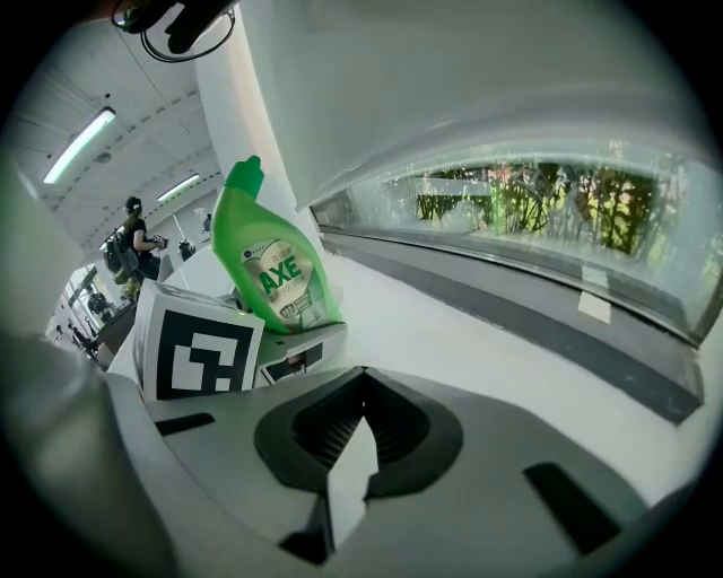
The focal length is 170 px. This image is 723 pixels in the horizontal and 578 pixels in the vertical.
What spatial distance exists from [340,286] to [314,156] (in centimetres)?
27.7

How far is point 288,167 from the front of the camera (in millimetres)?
361

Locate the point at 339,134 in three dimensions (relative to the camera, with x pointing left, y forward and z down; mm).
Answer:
(22, 130, -144)

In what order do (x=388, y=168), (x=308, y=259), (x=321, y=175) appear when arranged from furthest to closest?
(x=321, y=175), (x=308, y=259), (x=388, y=168)

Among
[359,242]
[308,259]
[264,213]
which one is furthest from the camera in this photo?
[359,242]

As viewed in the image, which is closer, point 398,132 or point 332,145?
point 398,132

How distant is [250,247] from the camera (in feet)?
0.413

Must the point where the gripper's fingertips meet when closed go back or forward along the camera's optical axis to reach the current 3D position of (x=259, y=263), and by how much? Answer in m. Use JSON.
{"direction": "forward", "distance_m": 0.027}

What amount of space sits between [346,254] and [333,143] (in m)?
0.399

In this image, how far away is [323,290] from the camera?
0.179 meters

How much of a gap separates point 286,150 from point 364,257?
1.075 ft

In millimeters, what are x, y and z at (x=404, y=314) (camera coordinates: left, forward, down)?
(-67, 266, 46)

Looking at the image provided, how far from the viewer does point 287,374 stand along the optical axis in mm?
133

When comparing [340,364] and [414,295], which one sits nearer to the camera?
[340,364]

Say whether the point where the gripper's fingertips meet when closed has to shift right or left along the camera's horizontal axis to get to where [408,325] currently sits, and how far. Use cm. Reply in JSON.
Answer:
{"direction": "right", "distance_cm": 7.5}

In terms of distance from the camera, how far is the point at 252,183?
0.385 ft

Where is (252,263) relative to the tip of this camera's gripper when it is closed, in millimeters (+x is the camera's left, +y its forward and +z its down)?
(87, 24, -72)

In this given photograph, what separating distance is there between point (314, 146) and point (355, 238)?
14.48 inches

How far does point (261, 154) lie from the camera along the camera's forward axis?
0.367 m

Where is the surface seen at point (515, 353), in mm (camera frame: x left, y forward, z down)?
(-175, 148, 78)

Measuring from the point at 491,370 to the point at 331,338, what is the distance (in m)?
0.179

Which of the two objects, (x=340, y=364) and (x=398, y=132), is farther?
(x=340, y=364)

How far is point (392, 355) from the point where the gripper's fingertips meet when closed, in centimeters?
12.3

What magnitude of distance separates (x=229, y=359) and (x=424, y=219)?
1.364 ft

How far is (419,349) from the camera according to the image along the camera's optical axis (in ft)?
0.679

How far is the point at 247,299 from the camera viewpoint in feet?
0.460

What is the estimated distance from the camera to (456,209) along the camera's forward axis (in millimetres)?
287
